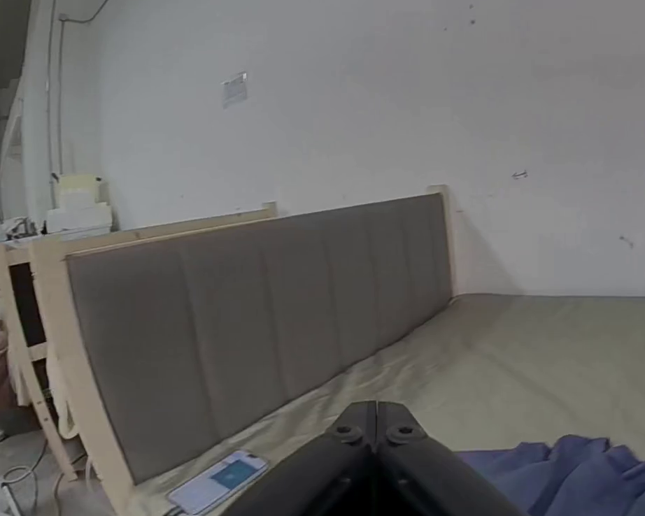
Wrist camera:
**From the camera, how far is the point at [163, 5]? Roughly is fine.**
Approximately 2361mm.

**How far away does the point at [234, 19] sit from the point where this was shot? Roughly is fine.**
I'd say 1871mm.

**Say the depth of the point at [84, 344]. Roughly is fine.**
I'd estimate 474mm.

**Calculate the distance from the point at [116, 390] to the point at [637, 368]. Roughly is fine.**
approx 883mm

